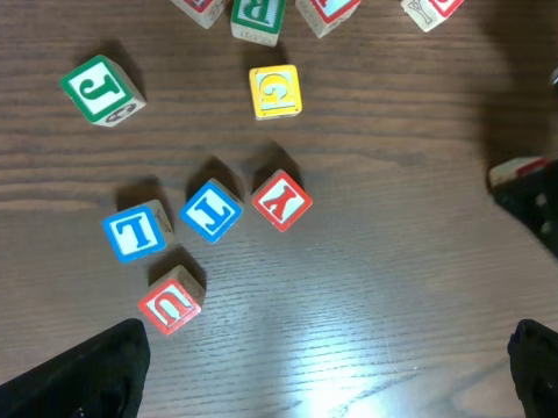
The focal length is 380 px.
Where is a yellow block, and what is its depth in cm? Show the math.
Pixel: (274, 85)
Edges: (272, 67), (279, 116)
Apparent size = sqrt((279 - 272)^2 + (116 - 67)^2) = 49 px
Physical size: about 3.1 cm
Distance from the camera = focal length * physical size / apparent size = 380 * 3.1 / 49 = 24.0 cm
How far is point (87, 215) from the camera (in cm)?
25.8
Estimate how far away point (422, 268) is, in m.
0.313
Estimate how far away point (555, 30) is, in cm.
30.4
